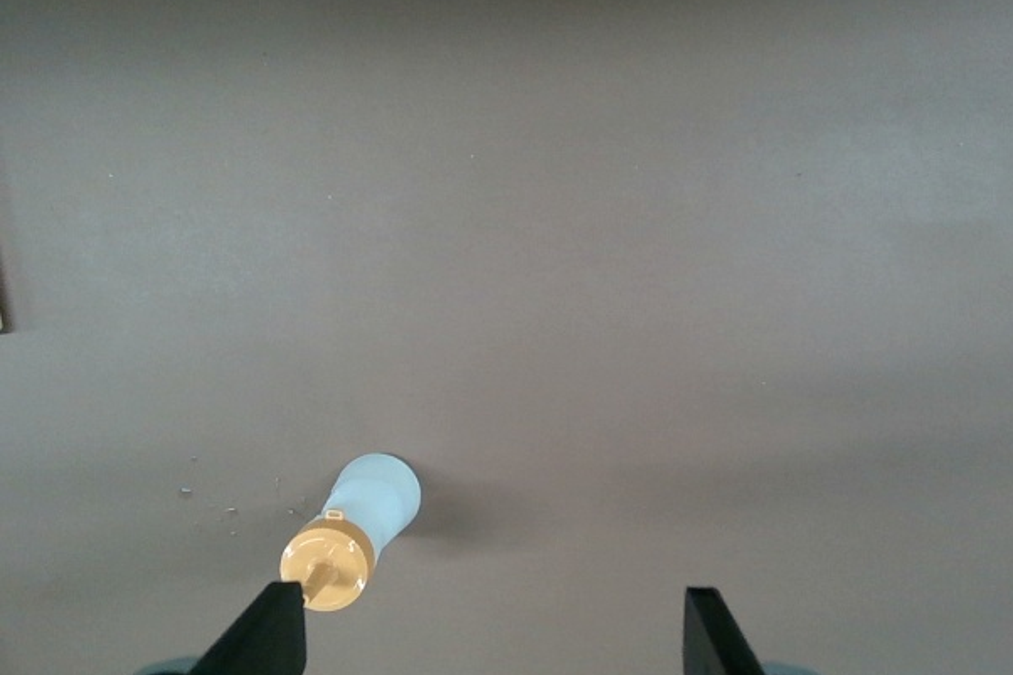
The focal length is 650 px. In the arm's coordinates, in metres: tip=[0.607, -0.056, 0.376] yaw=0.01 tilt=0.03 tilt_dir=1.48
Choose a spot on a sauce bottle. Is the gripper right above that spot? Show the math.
Sauce bottle: at (355, 531)
Going straight down, the gripper lands at: (523, 398)
Error right in the image: about -0.103 m
Error up in the image: about -0.060 m
Image right, in the arm's axes = (cos(yaw), sin(yaw)) = (cos(0.01), sin(0.01)) = (1.000, 0.010)
Image up, in the arm's axes = (-sin(yaw), cos(yaw)) = (-0.010, 1.000)
Move = error right * image right + error up * image up = -0.103 * (1.000, 0.010) + (-0.060) * (-0.010, 1.000) = (-0.102, -0.061) m
Target = tip + move = (0.607, -0.056) + (-0.102, -0.061) = (0.505, -0.117) m
Length of the move = sqrt((-0.102)^2 + (-0.061)^2) = 0.119 m
Lined up (within 0.02 m)? 0.119 >= 0.02, so no
